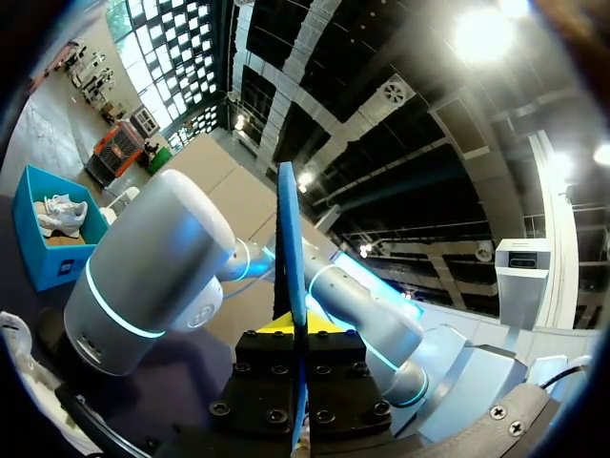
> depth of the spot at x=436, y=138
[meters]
3.814 m.
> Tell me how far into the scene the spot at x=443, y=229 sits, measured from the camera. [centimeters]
516.3 cm.
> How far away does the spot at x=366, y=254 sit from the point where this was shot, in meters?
8.752 m.
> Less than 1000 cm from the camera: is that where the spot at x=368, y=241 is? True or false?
True.
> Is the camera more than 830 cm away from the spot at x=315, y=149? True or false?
False.
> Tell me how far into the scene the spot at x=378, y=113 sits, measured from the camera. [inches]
168.3 in.
